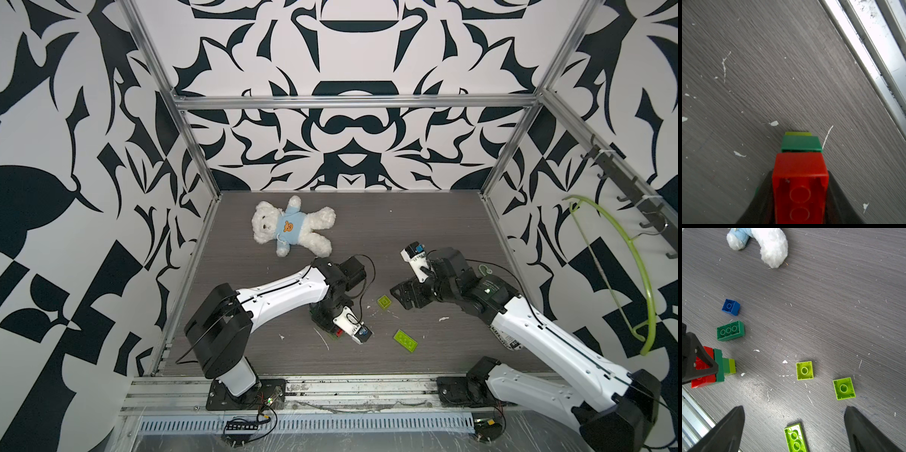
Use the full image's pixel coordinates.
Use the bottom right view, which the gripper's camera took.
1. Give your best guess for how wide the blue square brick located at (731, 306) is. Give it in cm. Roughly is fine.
4 cm
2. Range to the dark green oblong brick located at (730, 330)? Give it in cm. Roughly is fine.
It's about 30 cm away.
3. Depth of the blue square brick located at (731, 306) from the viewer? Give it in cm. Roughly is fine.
I'd say 32 cm.
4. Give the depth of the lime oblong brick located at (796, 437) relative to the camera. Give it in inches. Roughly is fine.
9 in or so.
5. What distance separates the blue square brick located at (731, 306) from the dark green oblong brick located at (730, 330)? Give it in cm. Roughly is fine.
It comes to 6 cm.
